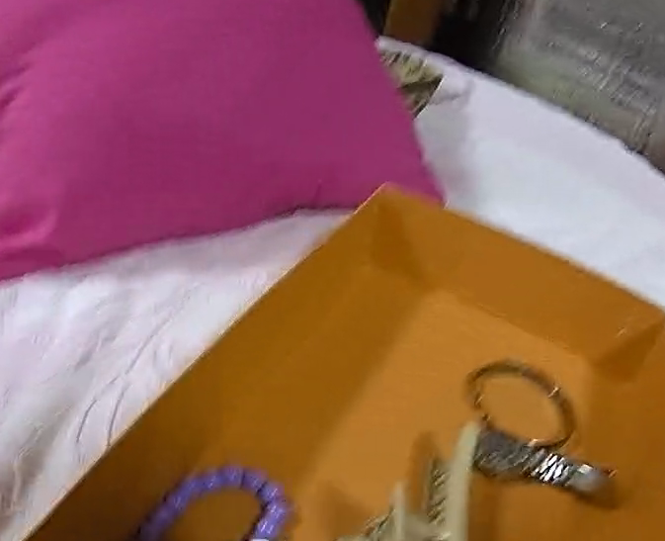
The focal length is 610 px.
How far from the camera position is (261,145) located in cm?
40.0

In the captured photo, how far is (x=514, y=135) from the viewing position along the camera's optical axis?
657 mm

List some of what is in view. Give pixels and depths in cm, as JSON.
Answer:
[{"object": "orange tray", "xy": [155, 463], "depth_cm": 20.6}]

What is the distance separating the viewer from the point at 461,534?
0.679 ft

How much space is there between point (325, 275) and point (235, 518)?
148 millimetres

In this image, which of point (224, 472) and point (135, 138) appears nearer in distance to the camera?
point (224, 472)

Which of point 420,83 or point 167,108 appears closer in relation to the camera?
point 167,108

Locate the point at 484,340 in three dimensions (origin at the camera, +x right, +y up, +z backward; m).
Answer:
(0.094, -0.040, -0.367)

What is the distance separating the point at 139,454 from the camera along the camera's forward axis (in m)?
0.193

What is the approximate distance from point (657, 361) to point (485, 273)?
122mm

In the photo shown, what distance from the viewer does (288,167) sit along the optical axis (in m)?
0.418

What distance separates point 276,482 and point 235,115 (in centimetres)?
24.0

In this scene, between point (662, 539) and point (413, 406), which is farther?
point (413, 406)

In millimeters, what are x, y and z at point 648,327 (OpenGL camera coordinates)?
(199, -24, -345)

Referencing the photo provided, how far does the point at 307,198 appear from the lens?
44.4 centimetres

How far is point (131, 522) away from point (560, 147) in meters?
0.625

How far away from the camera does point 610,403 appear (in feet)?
1.131

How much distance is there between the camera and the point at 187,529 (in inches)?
8.43
